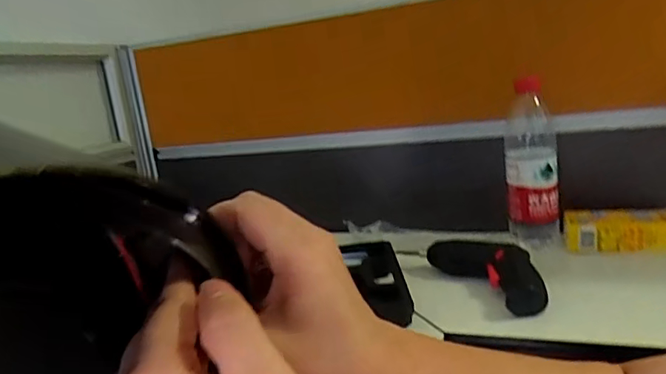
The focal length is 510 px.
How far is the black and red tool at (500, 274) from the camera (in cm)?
58.3
